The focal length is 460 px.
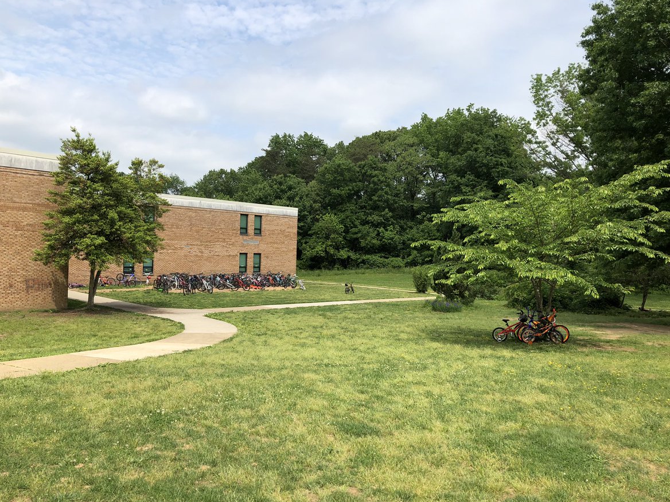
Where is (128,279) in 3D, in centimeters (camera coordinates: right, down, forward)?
(-1428, 196, 3197)

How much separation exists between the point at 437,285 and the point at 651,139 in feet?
33.8

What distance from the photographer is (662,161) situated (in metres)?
11.9

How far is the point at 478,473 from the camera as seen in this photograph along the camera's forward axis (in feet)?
14.3

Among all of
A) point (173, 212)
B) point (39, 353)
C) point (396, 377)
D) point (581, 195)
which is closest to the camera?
point (396, 377)

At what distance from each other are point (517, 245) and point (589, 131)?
1071cm

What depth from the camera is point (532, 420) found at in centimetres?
592

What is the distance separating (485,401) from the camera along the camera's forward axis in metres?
6.70

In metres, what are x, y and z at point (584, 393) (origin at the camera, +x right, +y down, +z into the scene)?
(3.89, 2.23, 7.20)

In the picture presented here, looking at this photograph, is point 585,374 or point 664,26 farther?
point 664,26

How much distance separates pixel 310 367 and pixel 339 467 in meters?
4.32

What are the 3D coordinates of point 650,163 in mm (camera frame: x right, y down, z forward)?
(11161, -3119, 16422)

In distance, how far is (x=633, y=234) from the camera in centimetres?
1063

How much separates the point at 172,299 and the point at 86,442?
20012 mm

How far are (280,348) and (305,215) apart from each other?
52576mm

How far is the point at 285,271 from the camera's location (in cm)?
4059

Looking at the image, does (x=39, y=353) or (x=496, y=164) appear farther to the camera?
(x=496, y=164)

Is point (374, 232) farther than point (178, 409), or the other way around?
point (374, 232)

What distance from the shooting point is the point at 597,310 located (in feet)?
72.6

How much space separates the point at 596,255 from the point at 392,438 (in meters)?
9.33

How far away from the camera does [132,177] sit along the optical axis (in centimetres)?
1834

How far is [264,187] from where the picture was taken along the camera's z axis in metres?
63.4

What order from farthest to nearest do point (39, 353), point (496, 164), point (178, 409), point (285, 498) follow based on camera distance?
point (496, 164) → point (39, 353) → point (178, 409) → point (285, 498)
